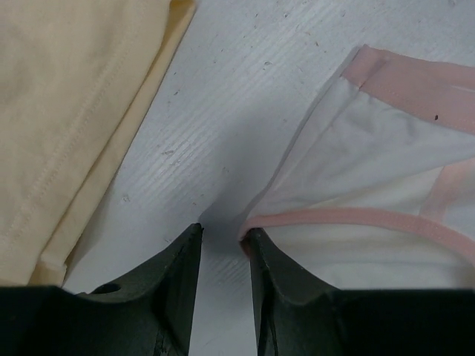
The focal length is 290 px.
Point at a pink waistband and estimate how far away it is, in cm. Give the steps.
Position in the image: (431, 90)
Endpoints: (406, 111), (421, 60)
Apparent size = √((421 - 406)² + (111 - 60)²) = 53 px
Real size ≈ 2.3 cm
Depth = focal length × real size / apparent size = 290 × 2.3 / 53 = 12.6 cm
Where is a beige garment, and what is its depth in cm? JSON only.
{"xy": [83, 63], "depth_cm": 12.8}
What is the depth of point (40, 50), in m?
0.12
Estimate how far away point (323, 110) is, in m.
0.14
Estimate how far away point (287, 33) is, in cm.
12.8
